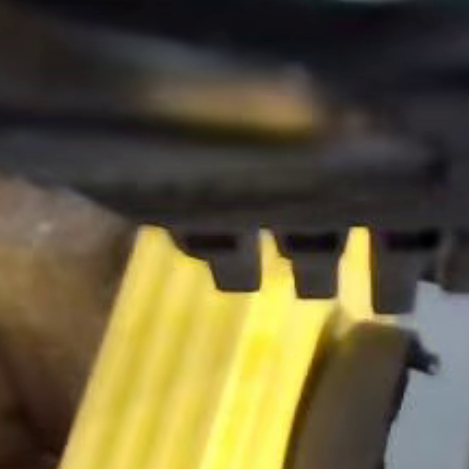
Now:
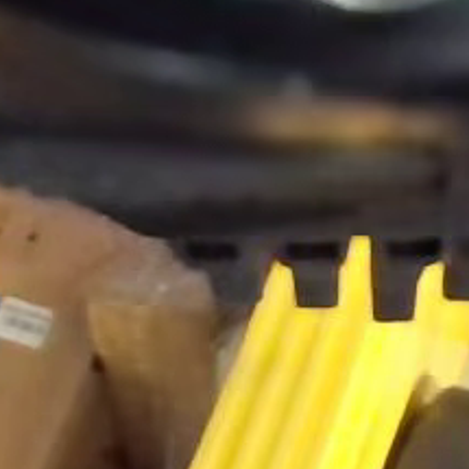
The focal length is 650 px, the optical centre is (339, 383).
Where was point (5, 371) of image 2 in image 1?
out of view
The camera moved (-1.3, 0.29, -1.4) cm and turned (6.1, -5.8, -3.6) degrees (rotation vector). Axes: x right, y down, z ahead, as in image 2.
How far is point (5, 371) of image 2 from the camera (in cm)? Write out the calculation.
In image 1: out of view, so can't triangulate
Depth ≈ 44.5 cm
